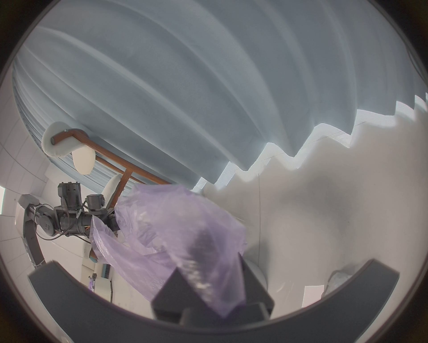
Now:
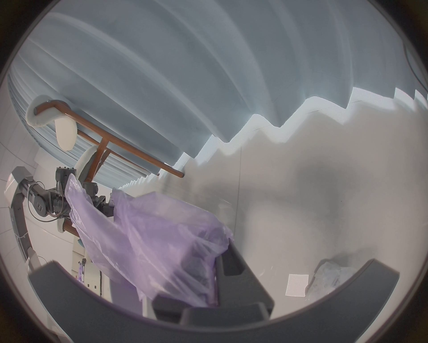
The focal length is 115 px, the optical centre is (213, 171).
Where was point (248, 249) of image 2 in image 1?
[271, 266]
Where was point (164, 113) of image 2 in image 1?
[186, 145]
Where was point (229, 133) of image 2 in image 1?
[247, 162]
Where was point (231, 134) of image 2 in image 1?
[248, 163]
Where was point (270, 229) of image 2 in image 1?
[288, 248]
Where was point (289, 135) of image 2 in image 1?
[301, 162]
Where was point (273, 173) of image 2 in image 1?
[289, 199]
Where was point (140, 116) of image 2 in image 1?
[162, 148]
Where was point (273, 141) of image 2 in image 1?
[287, 169]
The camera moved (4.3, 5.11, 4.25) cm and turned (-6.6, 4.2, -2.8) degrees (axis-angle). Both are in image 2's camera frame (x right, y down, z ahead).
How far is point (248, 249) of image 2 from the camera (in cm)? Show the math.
Match in image 1: (271, 266)
Lens distortion: too large to triangulate
Depth by eye ≈ 23.5 cm
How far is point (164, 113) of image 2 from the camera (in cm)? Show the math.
Match in image 1: (186, 145)
Lens distortion: too large to triangulate
Depth by eye ≈ 36.8 cm
